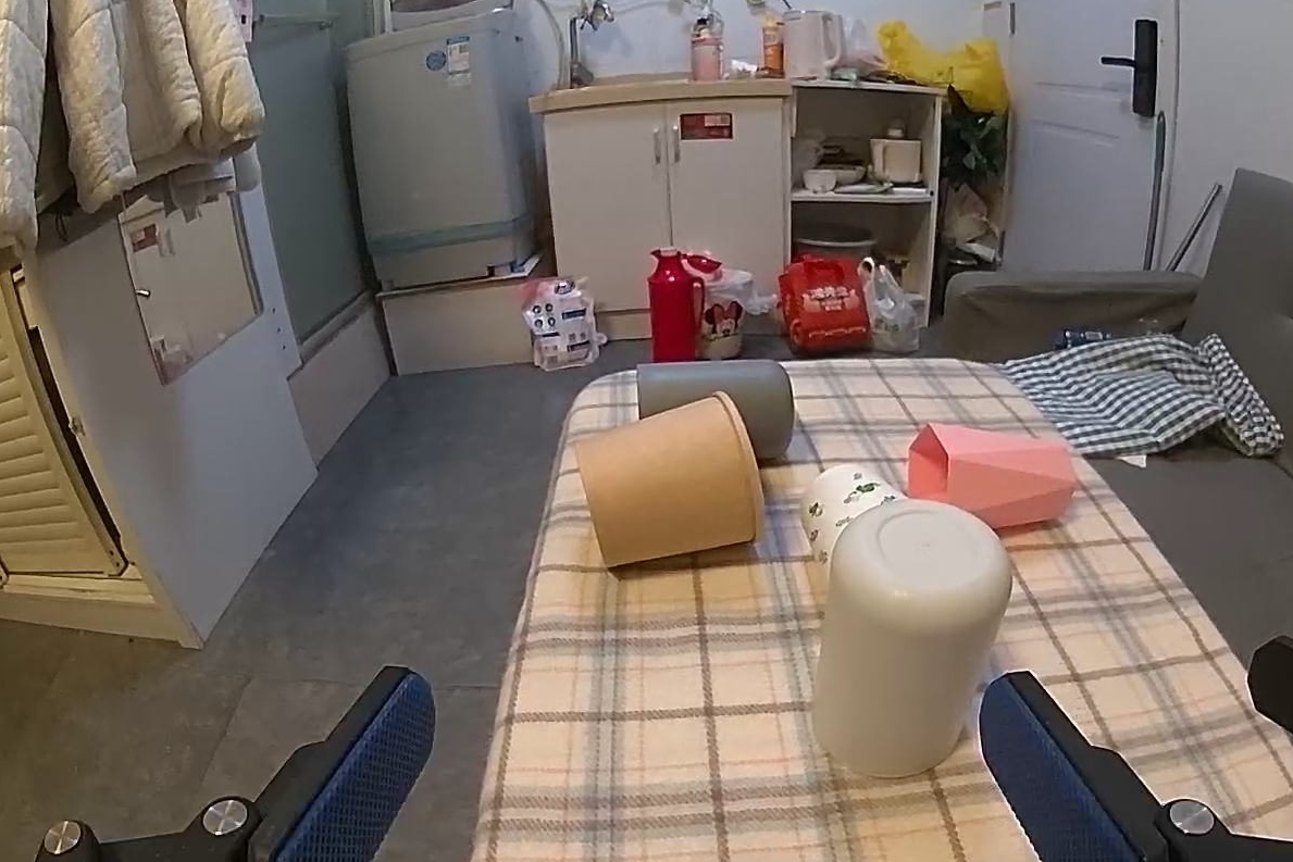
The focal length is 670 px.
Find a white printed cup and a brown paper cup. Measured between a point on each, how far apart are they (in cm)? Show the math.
White printed cup: pixel (844, 496), depth ≈ 34.3 cm
Brown paper cup: pixel (670, 482), depth ≈ 34.7 cm
Difference across the image ≈ 9.1 cm
Depth difference = 34.7 − 34.3 = 0.4 cm
Distance = √(difference across the image² + depth difference²) = √(9.1² + 0.4²) = 9.1 cm
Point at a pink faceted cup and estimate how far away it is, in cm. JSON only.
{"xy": [991, 470], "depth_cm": 36.7}
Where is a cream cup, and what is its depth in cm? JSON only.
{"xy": [909, 637], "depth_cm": 21.9}
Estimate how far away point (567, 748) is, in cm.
28.1
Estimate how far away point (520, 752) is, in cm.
27.8
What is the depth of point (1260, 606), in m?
0.57
